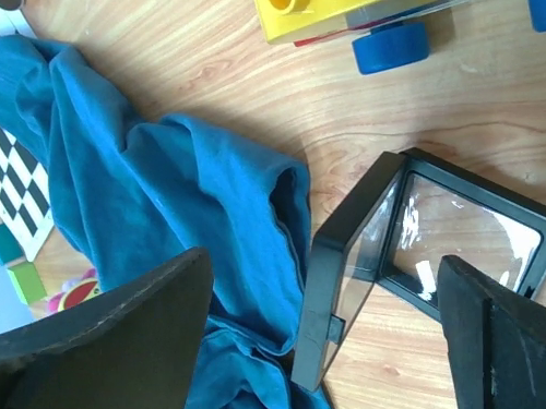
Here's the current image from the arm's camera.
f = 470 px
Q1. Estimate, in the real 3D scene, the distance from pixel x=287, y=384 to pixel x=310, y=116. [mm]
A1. about 172 millimetres

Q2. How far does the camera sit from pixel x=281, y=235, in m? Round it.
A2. about 0.23 metres

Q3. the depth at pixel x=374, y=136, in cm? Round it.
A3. about 20 centimetres

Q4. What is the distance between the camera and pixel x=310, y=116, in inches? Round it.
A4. about 9 inches

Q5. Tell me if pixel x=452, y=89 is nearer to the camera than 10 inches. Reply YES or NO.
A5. YES

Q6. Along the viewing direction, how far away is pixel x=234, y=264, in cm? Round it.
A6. about 30 centimetres

